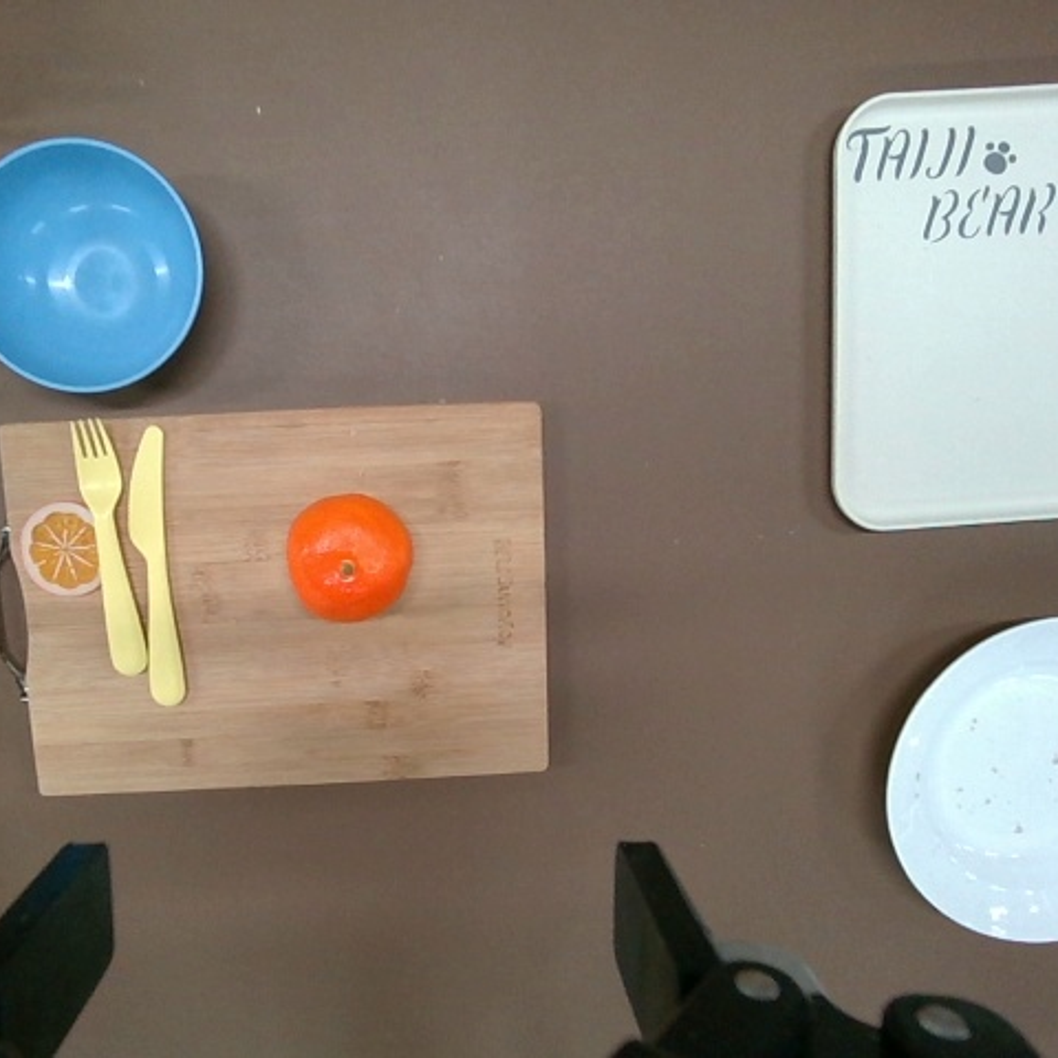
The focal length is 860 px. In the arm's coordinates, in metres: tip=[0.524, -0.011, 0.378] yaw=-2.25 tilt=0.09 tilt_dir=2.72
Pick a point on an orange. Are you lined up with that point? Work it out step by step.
Orange: at (351, 545)
Where the gripper would land: (388, 551)
Offset right in the image ≈ -0.020 m
Offset up in the image ≈ 0.004 m
Image right, in the arm's axes = (cos(yaw), sin(yaw)) = (cos(-2.25), sin(-2.25)) = (-0.628, -0.778)
Image up, in the arm's axes = (-sin(yaw), cos(yaw)) = (0.778, -0.628)
Move = offset right × image right + offset up × image up = -0.020 × (-0.628, -0.778) + 0.004 × (0.778, -0.628) = (0.016, 0.013) m
New position = tip + move = (0.524, -0.011) + (0.016, 0.013) = (0.540, 0.002) m
Distance to move = √(0.016² + 0.013²) = 0.021 m
Lined up (within 0.02 m)? 0.021 ≥ 0.02, so no
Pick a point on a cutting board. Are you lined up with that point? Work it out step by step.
Cutting board: at (428, 688)
Where the gripper would land: (388, 551)
Offset right in the image ≈ 0.022 m
Offset up in the image ≈ -0.099 m
Image right, in the arm's axes = (cos(yaw), sin(yaw)) = (cos(-2.25), sin(-2.25)) = (-0.628, -0.778)
Image up, in the arm's axes = (-sin(yaw), cos(yaw)) = (0.778, -0.628)
Move = offset right × image right + offset up × image up = 0.022 × (-0.628, -0.778) + (-0.099) × (0.778, -0.628) = (-0.091, 0.045) m
New position = tip + move = (0.524, -0.011) + (-0.091, 0.045) = (0.433, 0.034) m
Distance to move = √((-0.091)² + 0.045²) = 0.102 m
Lined up (within 0.02 m)? 0.102 ≥ 0.02, so no
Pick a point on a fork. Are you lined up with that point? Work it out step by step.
Fork: at (95, 463)
Where the gripper would land: (388, 551)
Offset right in the image ≈ -0.176 m
Offset up in the image ≈ 0.049 m
Image right, in the arm's axes = (cos(yaw), sin(yaw)) = (cos(-2.25), sin(-2.25)) = (-0.628, -0.778)
Image up, in the arm's axes = (-sin(yaw), cos(yaw)) = (0.778, -0.628)
Move = offset right × image right + offset up × image up = -0.176 × (-0.628, -0.778) + 0.049 × (0.778, -0.628) = (0.149, 0.106) m
New position = tip + move = (0.524, -0.011) + (0.149, 0.106) = (0.673, 0.095) m
Distance to move = √(0.149² + 0.106²) = 0.183 m
Lined up (within 0.02 m)? 0.183 ≥ 0.02, so no
